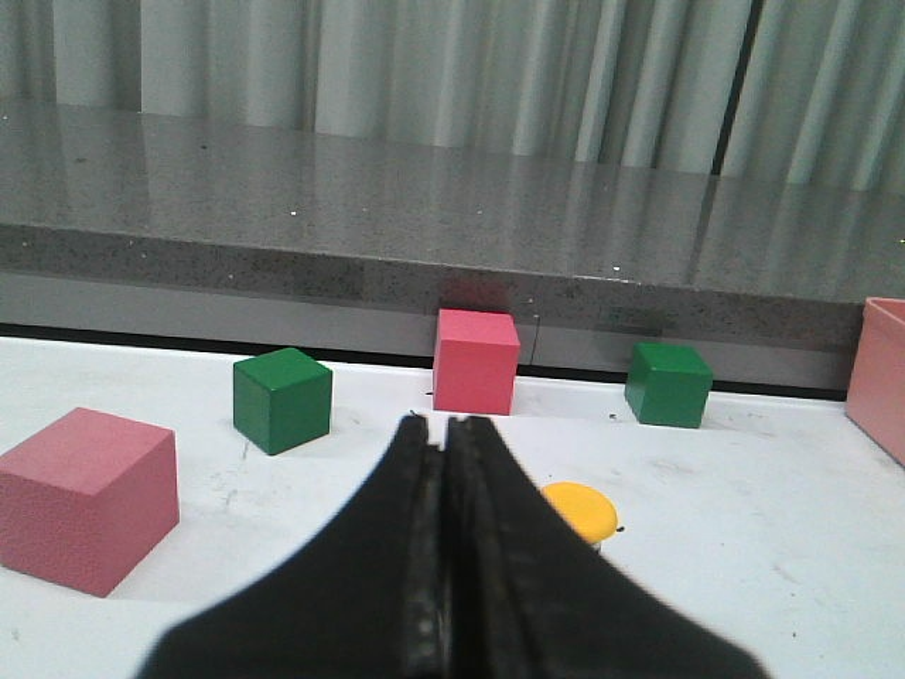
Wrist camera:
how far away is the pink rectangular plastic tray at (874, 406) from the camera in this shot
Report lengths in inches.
21.8 in
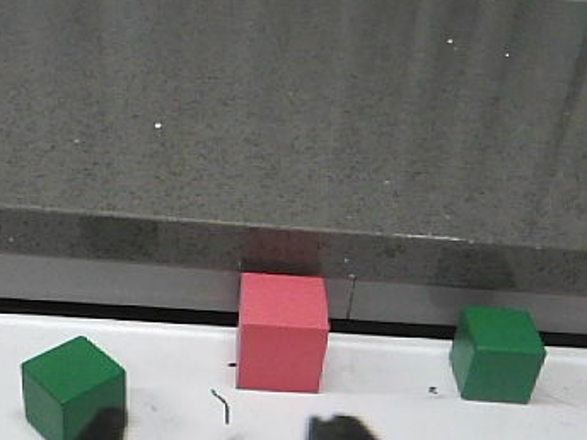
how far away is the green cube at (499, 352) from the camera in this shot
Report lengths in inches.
22.6 in
